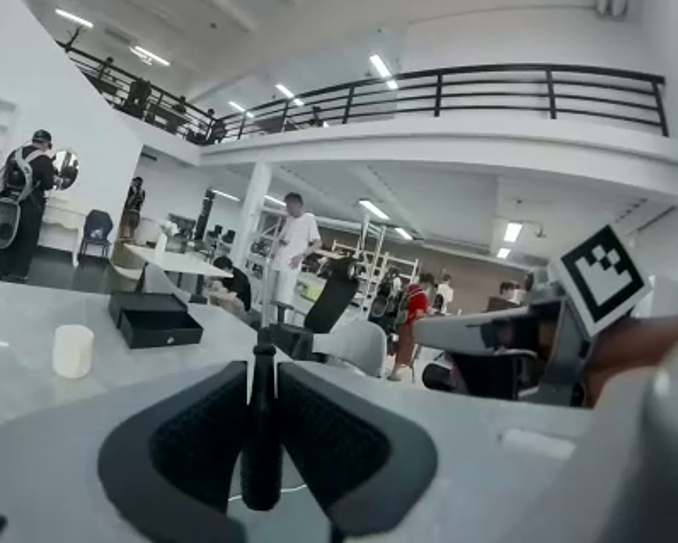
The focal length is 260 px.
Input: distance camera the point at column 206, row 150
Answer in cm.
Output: 487.3 centimeters
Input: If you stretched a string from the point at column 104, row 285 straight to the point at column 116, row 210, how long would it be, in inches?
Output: 52.6 inches
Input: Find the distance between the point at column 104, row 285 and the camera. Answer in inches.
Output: 93.3 inches
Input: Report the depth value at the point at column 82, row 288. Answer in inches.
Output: 79.3 inches
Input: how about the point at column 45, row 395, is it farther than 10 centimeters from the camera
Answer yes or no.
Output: yes
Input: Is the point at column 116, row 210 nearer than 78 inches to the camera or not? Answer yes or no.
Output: no
